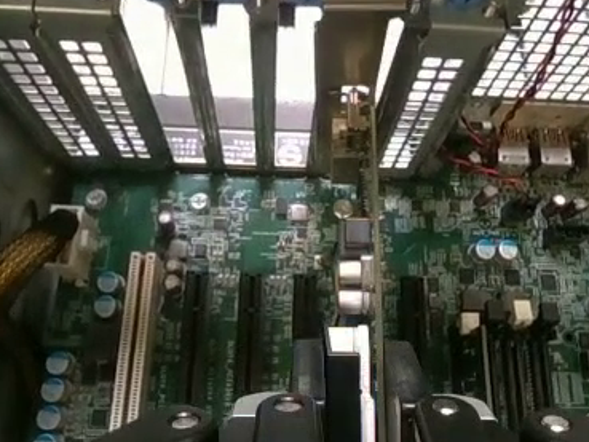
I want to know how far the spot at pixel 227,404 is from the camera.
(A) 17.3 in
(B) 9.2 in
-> B
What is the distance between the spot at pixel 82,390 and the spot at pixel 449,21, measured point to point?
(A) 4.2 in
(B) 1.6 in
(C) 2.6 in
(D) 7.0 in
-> D
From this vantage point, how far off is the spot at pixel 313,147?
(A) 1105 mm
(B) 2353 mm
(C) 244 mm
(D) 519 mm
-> C
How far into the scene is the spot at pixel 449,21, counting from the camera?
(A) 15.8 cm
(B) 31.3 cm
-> A
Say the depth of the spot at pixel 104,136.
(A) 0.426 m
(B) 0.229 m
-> B
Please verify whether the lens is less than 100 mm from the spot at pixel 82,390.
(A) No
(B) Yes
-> A
